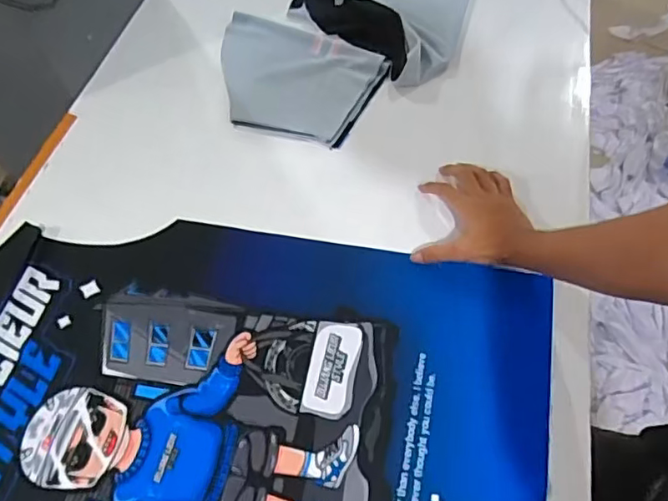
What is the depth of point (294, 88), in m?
0.879
